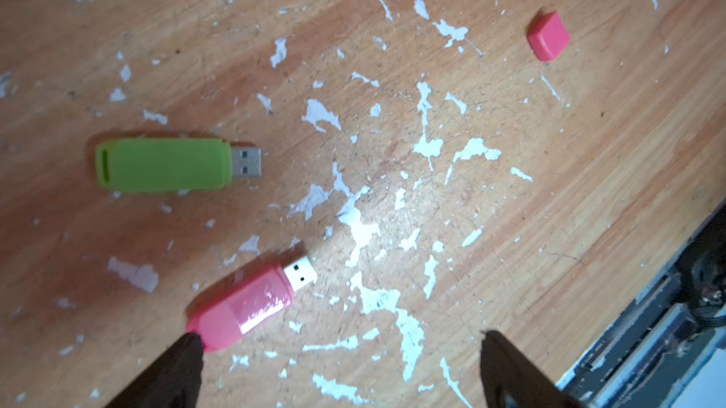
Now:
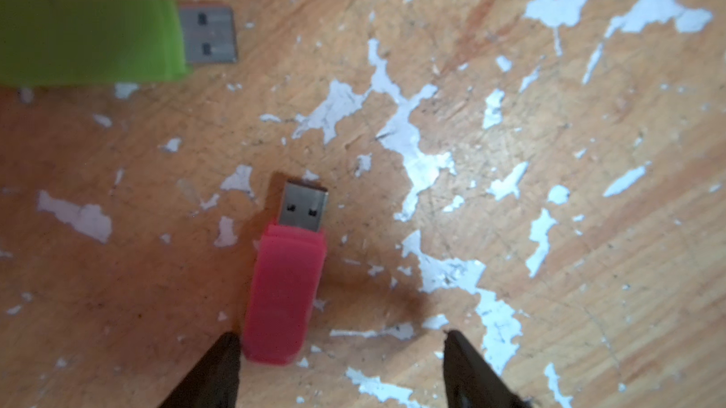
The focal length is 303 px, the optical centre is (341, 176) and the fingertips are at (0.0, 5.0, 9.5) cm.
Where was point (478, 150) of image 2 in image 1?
[393, 222]
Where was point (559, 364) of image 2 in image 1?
[448, 357]
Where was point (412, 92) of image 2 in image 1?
[356, 190]
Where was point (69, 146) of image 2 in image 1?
[139, 226]
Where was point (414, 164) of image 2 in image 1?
[357, 231]
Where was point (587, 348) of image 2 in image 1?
[463, 345]
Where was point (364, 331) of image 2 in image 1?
[325, 345]
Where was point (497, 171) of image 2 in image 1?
[404, 234]
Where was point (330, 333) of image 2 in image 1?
[303, 349]
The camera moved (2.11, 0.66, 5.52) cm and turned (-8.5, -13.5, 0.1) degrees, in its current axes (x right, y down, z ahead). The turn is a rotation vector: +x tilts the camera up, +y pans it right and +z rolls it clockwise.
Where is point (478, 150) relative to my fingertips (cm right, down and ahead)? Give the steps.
Same point in image 1: (393, 222)
Lens distortion: small, but non-square pixels can throw off triangulation
Estimated depth ≈ 8.8 cm
Right of the camera = (x − centre x) × depth ÷ focal length = (478 − 341) × 8.8 ÷ 303 = 4.0 cm
Down from the camera = (y − centre y) × depth ÷ focal length = (150 − 176) × 8.8 ÷ 303 = -0.8 cm
Offset = (right, down, depth) − fingertips = (4.0, -0.8, 8.8) − (0.0, 5.0, 9.5) = (4.0, -5.8, -0.7) cm
Would the fingertips close on that exact spot? no
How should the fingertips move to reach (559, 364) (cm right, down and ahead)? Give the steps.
Same point in image 1: (448, 357)
Lens distortion: small
Corrected for the turn = (448, 357) rotated by (8.5, 13.5, -0.1) degrees = (525, 317)
Disparity in y = 317 − 364 = -47 px
Pixels from centre = 317 − 176 = 141 px
Depth = (focal length × move down − pixels from centre × move ahead) ÷ disparity = (303 × 0.66 − 141 × 5.52) ÷ (-47) = (199.98 − 778.32) ÷ (-47) = -578.34 ÷ (-47) = 12.3 cm
Right of the camera ≈ 8.9 cm
Down from the camera ≈ 7.2 cm
Offset = (right, down, depth) − fingertips = (8.9, 7.2, 12.3) − (0.0, 5.0, 9.5) = (8.9, 2.2, 2.8) cm
Would the fingertips close on that exact spot? no
